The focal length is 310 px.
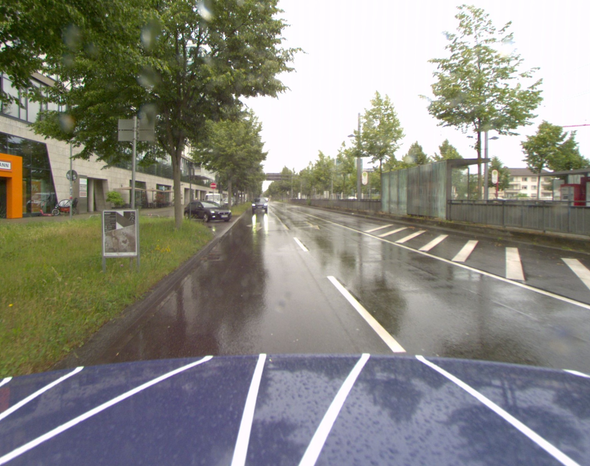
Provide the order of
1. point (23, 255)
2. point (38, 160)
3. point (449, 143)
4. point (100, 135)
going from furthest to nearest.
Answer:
point (449, 143), point (38, 160), point (100, 135), point (23, 255)

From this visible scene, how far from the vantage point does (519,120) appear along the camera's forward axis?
36.7ft

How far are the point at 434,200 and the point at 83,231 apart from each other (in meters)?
15.4

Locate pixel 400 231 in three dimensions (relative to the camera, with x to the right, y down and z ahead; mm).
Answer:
(4793, -157, 14939)

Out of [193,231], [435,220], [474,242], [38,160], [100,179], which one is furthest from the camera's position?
[38,160]

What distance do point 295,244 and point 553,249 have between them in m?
7.20

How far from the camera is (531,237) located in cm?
979

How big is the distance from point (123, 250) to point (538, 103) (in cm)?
1382

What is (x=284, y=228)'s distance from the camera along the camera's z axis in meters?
16.6

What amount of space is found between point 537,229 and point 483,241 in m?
1.51

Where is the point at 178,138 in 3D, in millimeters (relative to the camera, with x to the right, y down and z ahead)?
(-4478, -3603, 10926)

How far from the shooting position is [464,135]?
43.5 feet

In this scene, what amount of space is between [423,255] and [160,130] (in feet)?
34.5

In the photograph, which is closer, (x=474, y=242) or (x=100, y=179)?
(x=474, y=242)

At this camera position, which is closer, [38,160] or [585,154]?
[585,154]

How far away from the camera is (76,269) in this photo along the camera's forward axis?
587 centimetres

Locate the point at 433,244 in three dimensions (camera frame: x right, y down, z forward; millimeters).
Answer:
(4542, 341, 10868)

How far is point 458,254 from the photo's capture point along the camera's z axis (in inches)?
360

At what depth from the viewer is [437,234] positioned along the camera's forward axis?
44.1 feet

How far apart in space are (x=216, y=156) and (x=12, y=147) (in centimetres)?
2148

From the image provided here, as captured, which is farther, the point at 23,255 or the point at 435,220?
the point at 435,220

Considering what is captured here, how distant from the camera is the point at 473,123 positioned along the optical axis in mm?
12415

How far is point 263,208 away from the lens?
36.1m
